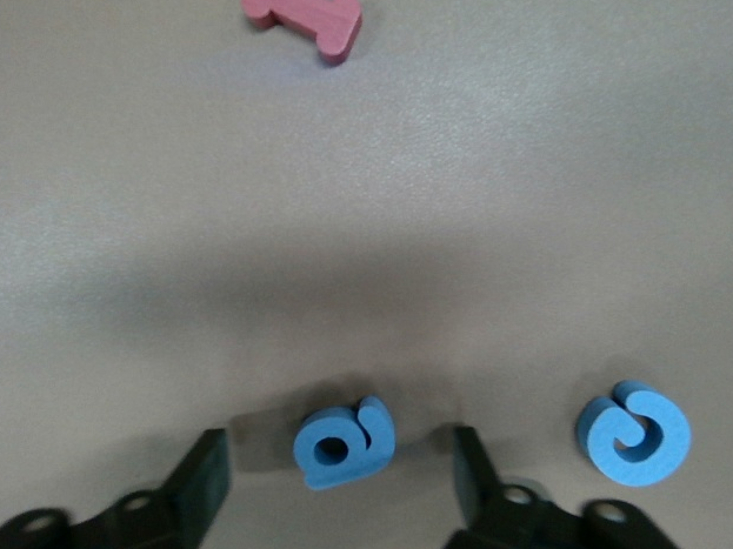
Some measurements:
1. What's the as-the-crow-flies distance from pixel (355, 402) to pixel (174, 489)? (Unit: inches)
2.3 inches
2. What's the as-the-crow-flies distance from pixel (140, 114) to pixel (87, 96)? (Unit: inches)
0.7 inches
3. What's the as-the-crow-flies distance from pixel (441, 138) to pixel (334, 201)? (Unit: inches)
1.5 inches
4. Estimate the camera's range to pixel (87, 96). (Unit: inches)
5.5 inches
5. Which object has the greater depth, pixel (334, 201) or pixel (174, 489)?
pixel (334, 201)
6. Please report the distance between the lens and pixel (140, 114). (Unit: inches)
5.5 inches
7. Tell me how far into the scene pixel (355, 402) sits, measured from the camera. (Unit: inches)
5.9 inches
